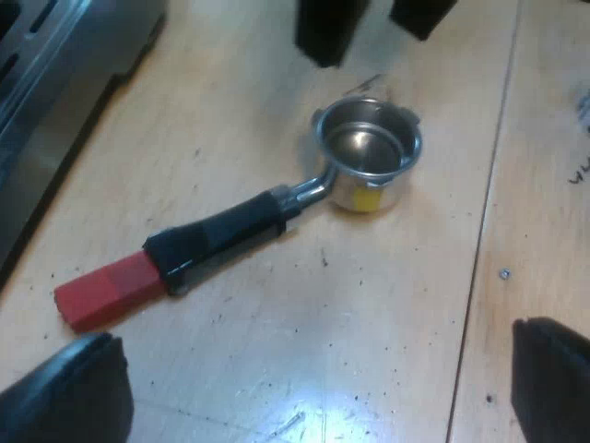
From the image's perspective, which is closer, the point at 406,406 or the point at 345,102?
the point at 406,406

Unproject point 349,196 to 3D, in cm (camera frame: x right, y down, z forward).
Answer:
(2.5, -2.1, 29.0)

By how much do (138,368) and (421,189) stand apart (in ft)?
0.61

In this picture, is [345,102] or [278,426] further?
[345,102]

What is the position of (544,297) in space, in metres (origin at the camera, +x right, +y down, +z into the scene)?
(0.132, 0.034, 0.307)

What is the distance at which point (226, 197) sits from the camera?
32.4 centimetres

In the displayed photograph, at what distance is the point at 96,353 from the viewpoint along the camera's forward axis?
0.340 ft

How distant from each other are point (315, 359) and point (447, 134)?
0.17 metres

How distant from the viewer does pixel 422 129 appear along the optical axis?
35.7 cm

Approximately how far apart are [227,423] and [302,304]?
7.0 cm

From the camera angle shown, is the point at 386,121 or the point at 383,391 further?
the point at 386,121

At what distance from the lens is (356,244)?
1.034 ft

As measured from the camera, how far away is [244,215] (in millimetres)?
290

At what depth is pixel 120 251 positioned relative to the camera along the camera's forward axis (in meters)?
0.30

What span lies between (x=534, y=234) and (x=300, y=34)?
0.18 meters

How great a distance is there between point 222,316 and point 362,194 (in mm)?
96

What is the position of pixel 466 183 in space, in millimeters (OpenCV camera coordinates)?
(99, -32, 339)

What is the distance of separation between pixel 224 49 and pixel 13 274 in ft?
0.64

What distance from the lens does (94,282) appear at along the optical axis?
27.1 centimetres

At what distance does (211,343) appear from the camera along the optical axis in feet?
0.93

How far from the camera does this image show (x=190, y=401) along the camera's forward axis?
27.0 cm
